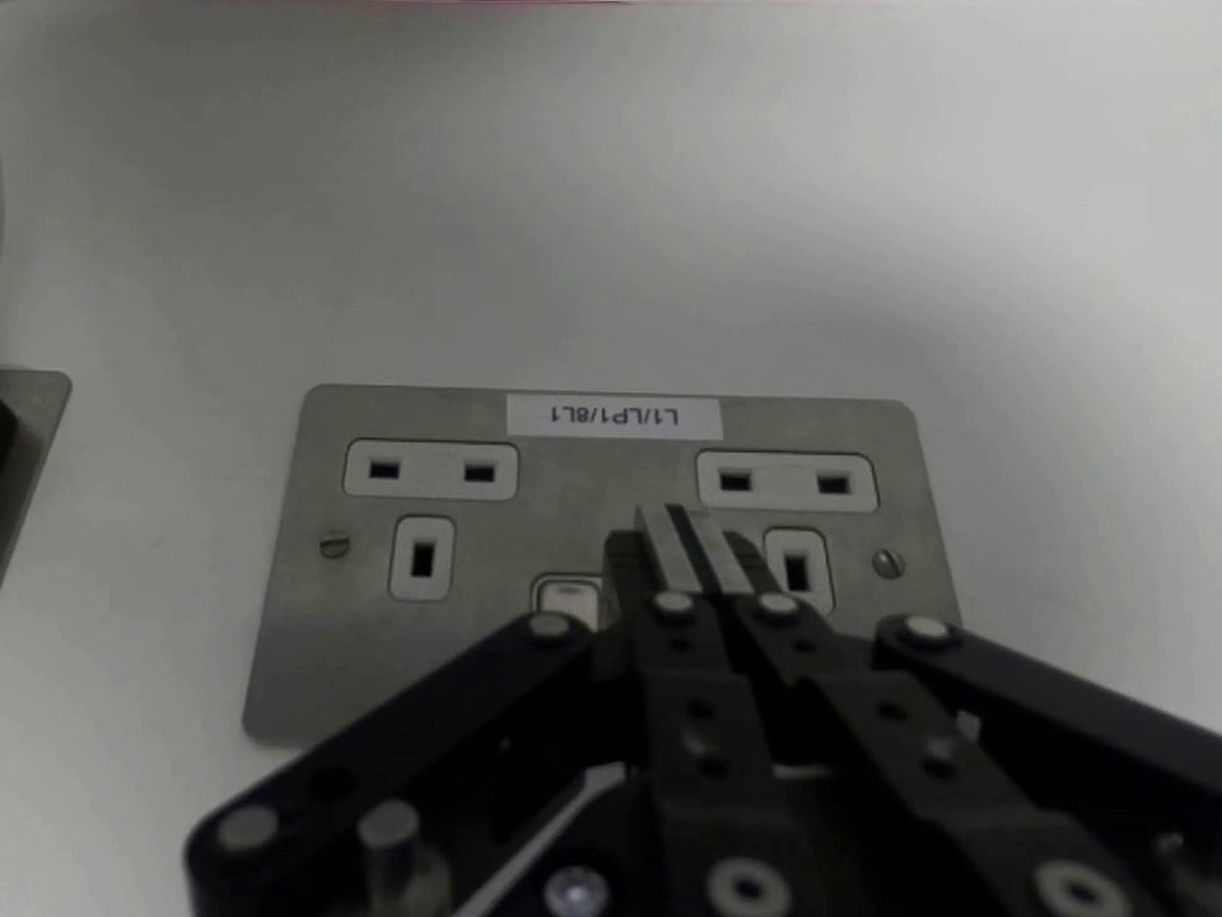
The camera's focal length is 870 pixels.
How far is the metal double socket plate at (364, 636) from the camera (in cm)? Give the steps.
Real size ≈ 15.1 cm
Edges: (270, 573), (920, 451)
Size in the image = √((920 − 270)² + (573 − 451)²) = 661 px
Depth = focal length × real size ÷ size in the image = 870 × 15.1 ÷ 661 = 19.9 cm
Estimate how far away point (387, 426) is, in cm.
20.9
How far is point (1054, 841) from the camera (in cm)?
7.5
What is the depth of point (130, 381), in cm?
21.8
